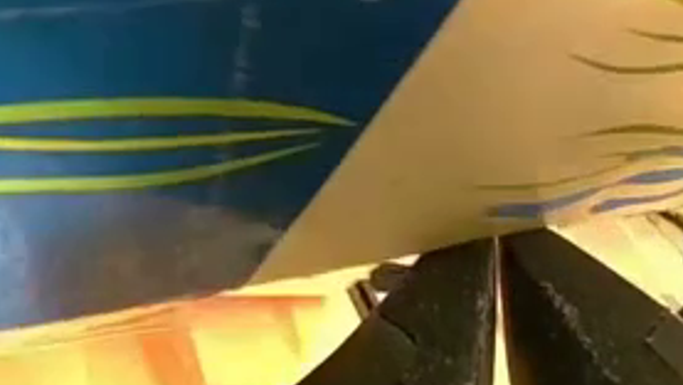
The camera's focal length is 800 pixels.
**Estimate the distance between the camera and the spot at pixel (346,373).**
6.5 cm.

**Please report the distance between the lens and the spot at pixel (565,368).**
7.4 cm.

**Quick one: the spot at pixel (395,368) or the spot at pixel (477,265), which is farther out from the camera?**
The spot at pixel (477,265).

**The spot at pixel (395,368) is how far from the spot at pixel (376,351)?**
0.3 cm.

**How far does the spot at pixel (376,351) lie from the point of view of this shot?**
6.8 cm.

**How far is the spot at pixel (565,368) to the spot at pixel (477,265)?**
1.6 cm.

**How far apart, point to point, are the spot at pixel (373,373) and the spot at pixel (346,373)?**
0.2 cm.

